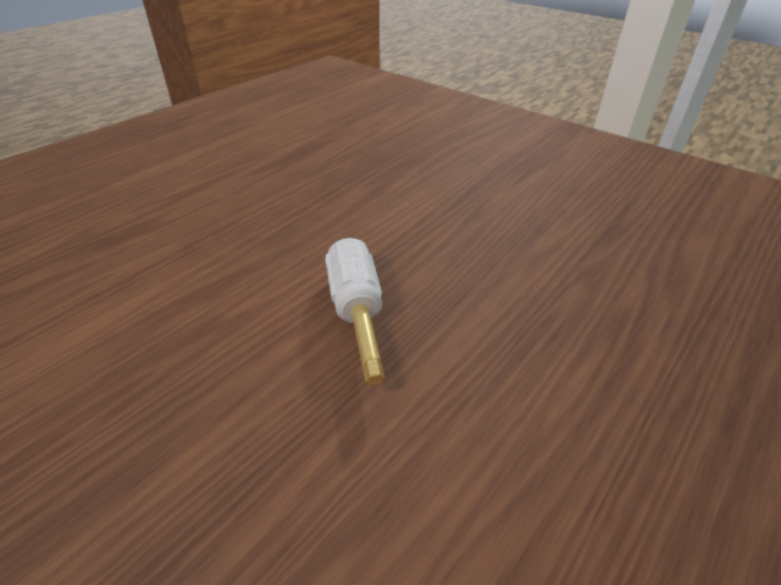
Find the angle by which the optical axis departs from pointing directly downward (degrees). 49
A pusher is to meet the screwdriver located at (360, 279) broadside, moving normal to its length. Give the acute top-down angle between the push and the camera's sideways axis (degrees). 11
